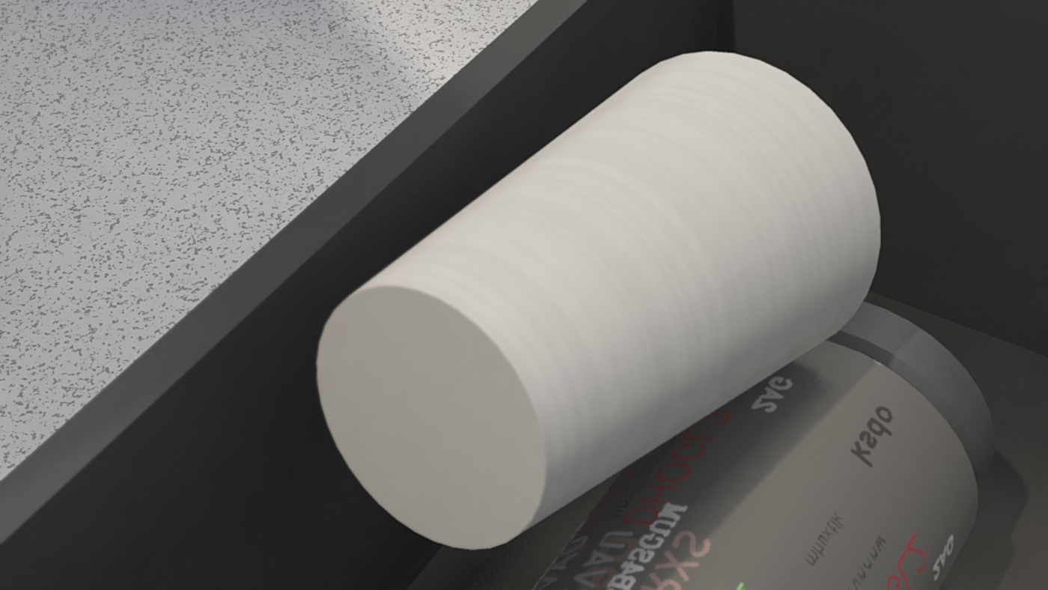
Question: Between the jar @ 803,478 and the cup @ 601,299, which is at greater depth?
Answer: jar

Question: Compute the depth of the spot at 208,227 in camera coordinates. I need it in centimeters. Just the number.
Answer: 48.2

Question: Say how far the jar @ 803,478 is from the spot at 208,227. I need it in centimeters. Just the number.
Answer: 23.7

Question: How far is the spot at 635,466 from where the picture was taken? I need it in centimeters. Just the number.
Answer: 32.7

